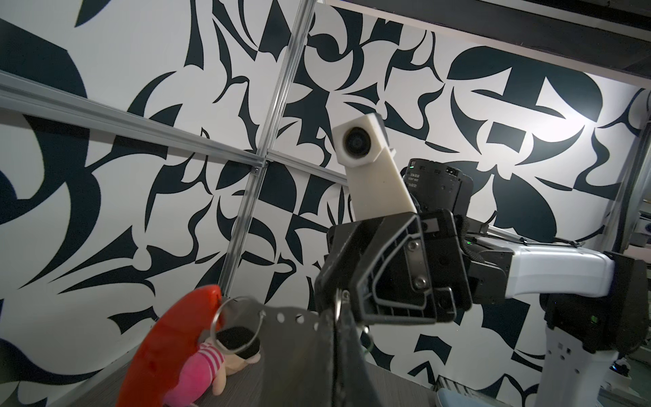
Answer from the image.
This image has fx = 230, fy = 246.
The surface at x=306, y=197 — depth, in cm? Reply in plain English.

The surface at x=306, y=197 is at a depth of 74.8 centimeters.

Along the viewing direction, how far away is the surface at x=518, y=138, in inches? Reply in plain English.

The distance between the lens and the surface at x=518, y=138 is 26.4 inches.

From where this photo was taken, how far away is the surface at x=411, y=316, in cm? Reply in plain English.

From the lens, the surface at x=411, y=316 is about 13.2 centimeters away.

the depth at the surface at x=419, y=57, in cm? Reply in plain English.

From where the picture was taken, the surface at x=419, y=57 is about 70.5 centimeters away.

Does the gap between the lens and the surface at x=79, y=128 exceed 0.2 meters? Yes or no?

Yes.

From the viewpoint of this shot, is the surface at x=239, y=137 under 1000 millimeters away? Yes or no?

Yes.

